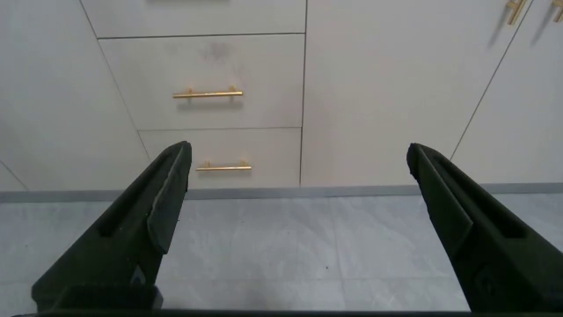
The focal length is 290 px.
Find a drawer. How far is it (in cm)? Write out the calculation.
Pixel: (161, 66)
Edges: (117, 84), (302, 80)
Size in pixels = √((302 − 117)² + (84 − 80)²) = 185 px
Real size ≈ 42.0 cm
Depth = focal length × real size ÷ size in pixels = 290 × 42.0 ÷ 185 = 65.8 cm
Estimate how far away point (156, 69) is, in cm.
63.0
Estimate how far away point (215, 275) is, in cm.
80.8
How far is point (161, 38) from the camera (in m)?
0.582
